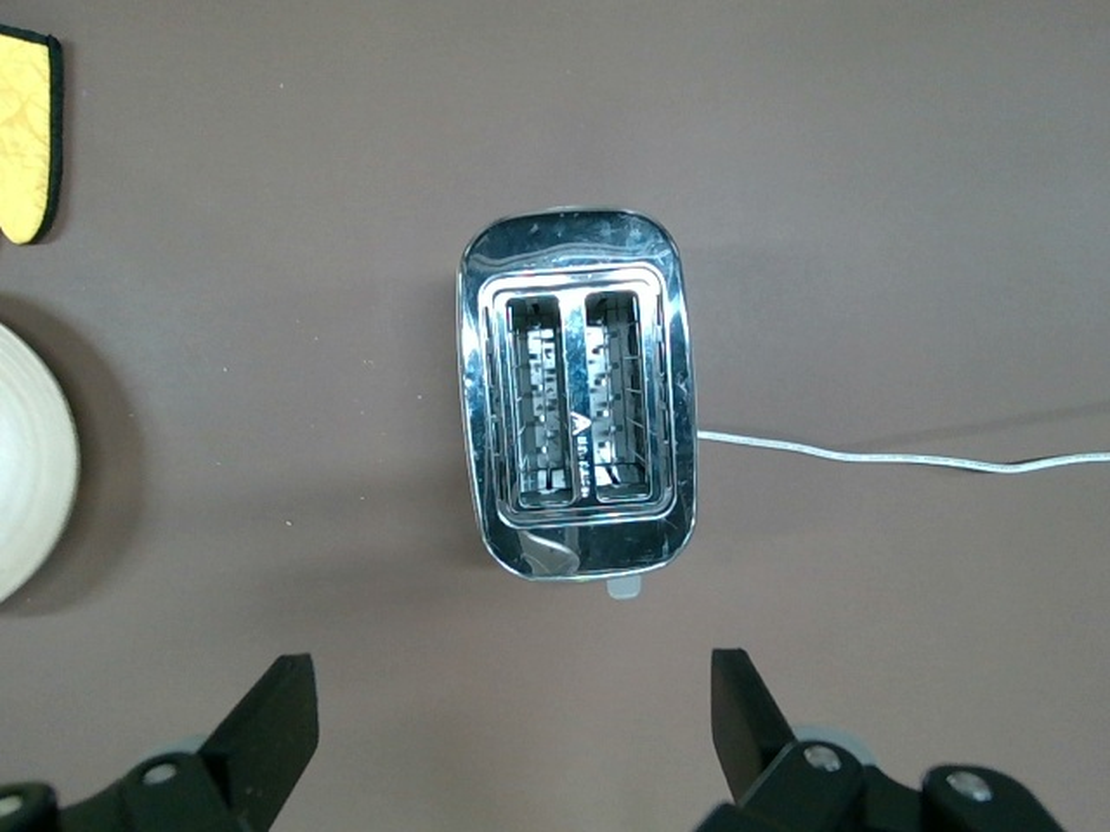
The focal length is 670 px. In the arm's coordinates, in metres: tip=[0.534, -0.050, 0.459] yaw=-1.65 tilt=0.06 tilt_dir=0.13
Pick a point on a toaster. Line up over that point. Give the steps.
Toaster: at (576, 401)
Spot straight below the gripper: (544, 479)
Offset right in the picture ≈ 0.022 m
Offset up in the picture ≈ 0.054 m
Picture right, in the arm's axes = (cos(yaw), sin(yaw)) = (cos(-1.65), sin(-1.65)) = (-0.079, -0.997)
Picture up, in the arm's axes = (-sin(yaw), cos(yaw)) = (0.997, -0.079)
Move = offset right × picture right + offset up × picture up = 0.022 × (-0.079, -0.997) + 0.054 × (0.997, -0.079) = (0.052, -0.026) m
Goal = tip + move = (0.534, -0.050) + (0.052, -0.026) = (0.586, -0.076) m
Length of the move = √(0.052² + (-0.026)²) = 0.058 m
Lined up before the move (within 0.02 m)? 0.058 ≥ 0.02, so no
